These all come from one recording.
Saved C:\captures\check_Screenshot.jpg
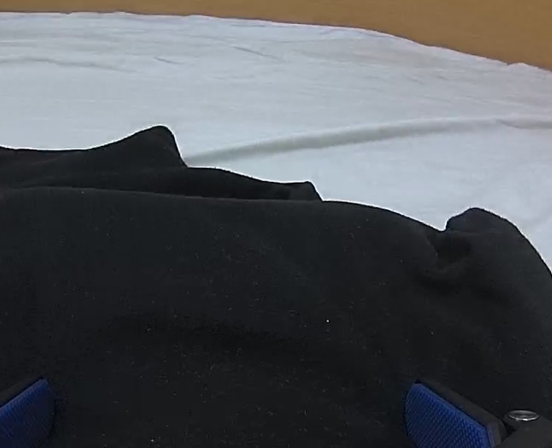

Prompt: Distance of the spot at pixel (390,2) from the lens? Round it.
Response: Around 89 centimeters.

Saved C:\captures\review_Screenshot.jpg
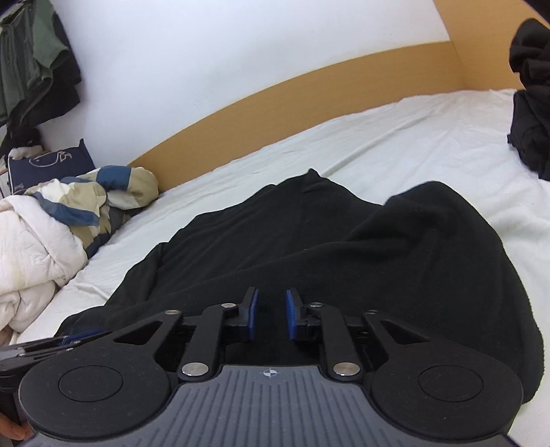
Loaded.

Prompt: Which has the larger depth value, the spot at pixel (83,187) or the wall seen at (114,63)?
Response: The wall seen at (114,63).

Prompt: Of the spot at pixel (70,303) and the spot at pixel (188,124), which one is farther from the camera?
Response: The spot at pixel (188,124).

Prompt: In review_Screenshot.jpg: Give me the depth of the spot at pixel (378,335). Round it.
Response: Around 7 centimeters.

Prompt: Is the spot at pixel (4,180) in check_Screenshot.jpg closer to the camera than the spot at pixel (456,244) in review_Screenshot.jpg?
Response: No.

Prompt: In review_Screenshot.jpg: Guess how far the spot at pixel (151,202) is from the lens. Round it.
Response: Around 109 centimeters.

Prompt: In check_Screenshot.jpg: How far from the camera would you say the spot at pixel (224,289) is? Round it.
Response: Around 15 centimeters.

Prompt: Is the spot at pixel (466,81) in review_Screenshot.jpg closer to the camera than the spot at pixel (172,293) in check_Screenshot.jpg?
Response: No.

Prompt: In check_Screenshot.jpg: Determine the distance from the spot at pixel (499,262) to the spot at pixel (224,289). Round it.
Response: Around 9 centimeters.

